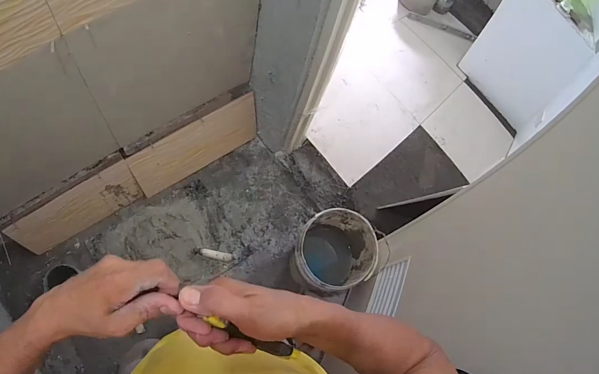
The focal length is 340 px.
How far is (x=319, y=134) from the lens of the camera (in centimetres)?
163.4

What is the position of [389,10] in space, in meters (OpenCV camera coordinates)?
(0.757, -1.287, 2.262)

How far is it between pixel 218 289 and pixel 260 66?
1.130m

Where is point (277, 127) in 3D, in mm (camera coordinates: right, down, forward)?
(-97, -260, 1479)

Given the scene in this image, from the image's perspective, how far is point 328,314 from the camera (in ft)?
1.070

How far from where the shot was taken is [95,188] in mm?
1191

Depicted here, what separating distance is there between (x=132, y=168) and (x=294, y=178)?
75.2cm

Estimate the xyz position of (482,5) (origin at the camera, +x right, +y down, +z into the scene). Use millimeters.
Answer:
(2201, -1880, 3003)

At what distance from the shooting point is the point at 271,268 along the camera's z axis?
1466mm

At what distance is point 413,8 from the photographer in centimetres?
219.0

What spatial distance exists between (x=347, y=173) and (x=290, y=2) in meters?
0.885

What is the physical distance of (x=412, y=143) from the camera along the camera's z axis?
1.742 meters

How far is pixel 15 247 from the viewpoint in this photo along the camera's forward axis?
110.1 centimetres

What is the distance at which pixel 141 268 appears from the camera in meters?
0.260

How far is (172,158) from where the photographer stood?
1.331 m

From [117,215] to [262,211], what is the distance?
67.1cm

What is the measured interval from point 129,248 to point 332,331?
4.164 ft

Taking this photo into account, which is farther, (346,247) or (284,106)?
(346,247)

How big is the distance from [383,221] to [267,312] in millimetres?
1417
